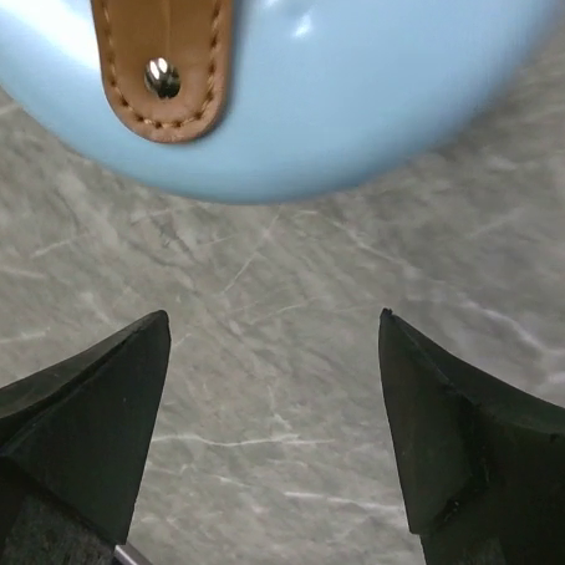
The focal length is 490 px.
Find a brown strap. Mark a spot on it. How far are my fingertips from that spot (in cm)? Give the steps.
Where the fingertips would meet: pixel (270, 324), depth ≈ 14.9 cm
Brown strap: pixel (156, 14), depth ≈ 6.5 cm
Ahead = object depth - fingertip depth = 6.5 - 14.9 = -8.4 cm
Right of the fingertips ≈ -1.2 cm
Down from the fingertips ≈ -5.2 cm
Distance = sqrt(ahead^2 + right^2 + down^2) = sqrt((-8.4)^2 + (-1.2)^2 + (-5.2)^2) = 10.0 cm
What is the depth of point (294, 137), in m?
0.075
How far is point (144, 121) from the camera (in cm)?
7.3
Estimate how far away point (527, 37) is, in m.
0.069
